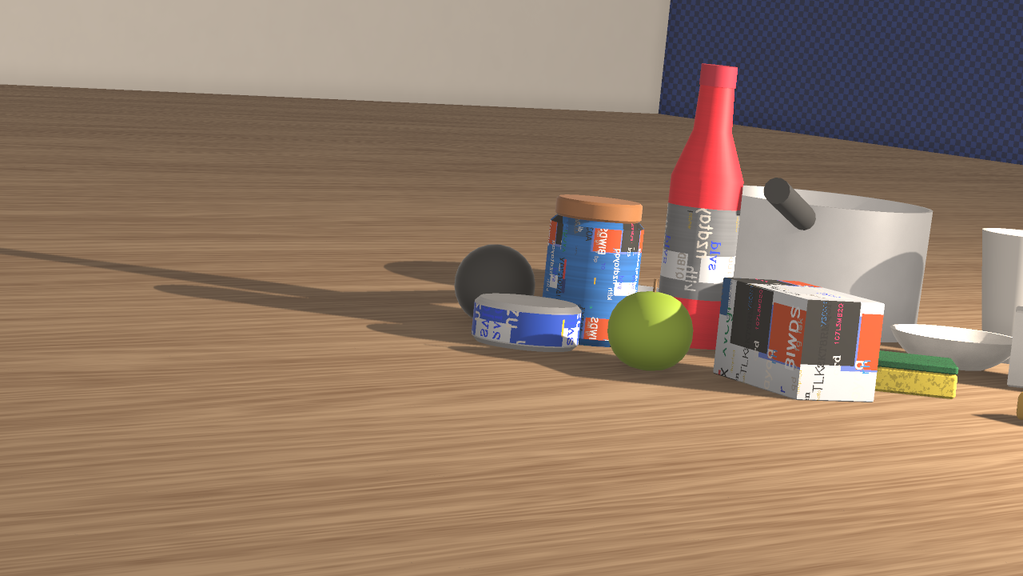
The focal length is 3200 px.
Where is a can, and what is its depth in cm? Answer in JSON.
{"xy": [526, 322], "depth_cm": 248.7}
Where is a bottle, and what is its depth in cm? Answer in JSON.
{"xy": [704, 208], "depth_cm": 260.8}
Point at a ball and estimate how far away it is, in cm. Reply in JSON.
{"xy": [492, 274], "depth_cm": 260.2}
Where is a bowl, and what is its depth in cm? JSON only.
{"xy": [955, 345], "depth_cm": 263.1}
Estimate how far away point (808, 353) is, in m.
2.36
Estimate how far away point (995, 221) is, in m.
4.50
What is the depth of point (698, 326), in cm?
261.9
